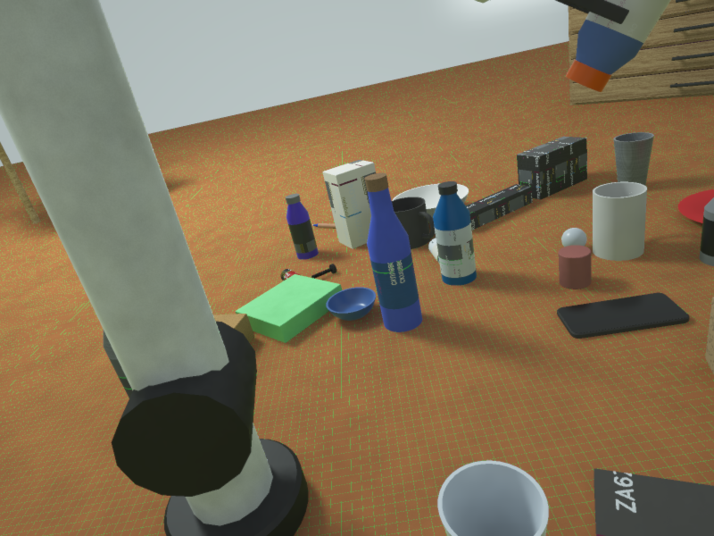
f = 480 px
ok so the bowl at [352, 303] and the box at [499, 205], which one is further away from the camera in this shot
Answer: the box
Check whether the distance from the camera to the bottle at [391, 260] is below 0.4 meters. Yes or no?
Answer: no
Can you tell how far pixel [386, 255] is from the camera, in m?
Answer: approximately 0.666 meters
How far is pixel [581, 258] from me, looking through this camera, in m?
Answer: approximately 0.703 meters
